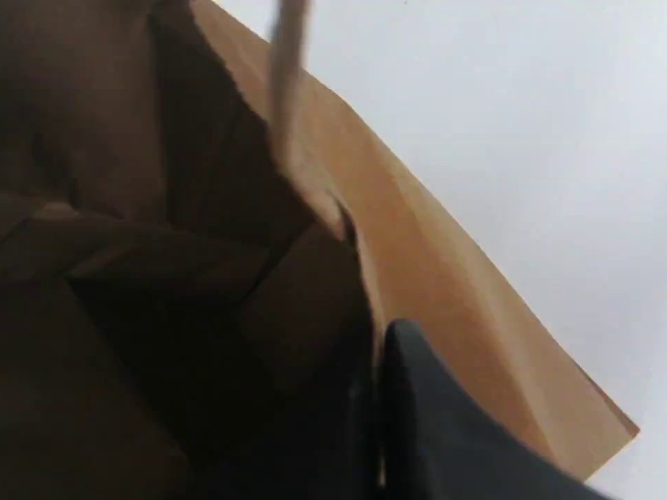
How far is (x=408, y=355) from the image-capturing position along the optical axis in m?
0.10

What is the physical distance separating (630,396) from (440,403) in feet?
0.86

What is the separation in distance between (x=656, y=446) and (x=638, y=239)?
100 mm

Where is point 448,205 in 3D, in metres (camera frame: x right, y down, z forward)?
(0.067, -0.026, 0.366)

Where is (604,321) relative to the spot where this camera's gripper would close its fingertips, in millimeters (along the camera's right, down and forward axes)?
(128, 14, 194)

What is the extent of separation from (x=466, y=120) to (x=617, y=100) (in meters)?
0.08

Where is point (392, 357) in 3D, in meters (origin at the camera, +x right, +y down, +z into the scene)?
(0.009, 0.017, 0.101)

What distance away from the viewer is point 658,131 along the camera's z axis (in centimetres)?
31.6

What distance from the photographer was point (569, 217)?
331 millimetres

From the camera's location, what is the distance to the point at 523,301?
13.27 inches

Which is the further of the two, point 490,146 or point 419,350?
point 490,146

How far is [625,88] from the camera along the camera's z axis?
12.88 inches

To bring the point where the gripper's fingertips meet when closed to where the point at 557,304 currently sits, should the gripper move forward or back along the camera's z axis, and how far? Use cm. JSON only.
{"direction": "forward", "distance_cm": 20.6}

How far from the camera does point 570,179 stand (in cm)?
33.4

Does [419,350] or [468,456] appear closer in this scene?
[468,456]

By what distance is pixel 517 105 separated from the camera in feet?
1.16

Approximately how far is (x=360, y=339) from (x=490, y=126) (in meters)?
0.28

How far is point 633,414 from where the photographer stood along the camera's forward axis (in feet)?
1.00

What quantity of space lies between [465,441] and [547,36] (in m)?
0.33

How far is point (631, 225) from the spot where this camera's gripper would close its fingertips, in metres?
0.24

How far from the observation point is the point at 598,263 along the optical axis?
321 mm

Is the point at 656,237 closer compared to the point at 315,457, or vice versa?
the point at 315,457

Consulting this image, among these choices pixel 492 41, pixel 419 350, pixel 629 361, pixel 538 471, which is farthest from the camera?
pixel 492 41

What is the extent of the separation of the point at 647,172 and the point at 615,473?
150 millimetres

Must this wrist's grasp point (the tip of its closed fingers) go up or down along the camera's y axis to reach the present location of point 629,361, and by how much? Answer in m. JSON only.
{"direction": "down", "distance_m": 0.033}

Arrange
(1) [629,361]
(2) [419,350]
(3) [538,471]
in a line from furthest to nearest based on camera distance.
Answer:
1. (1) [629,361]
2. (2) [419,350]
3. (3) [538,471]

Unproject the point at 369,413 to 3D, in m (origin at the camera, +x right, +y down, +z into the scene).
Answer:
(0.005, 0.023, 0.093)
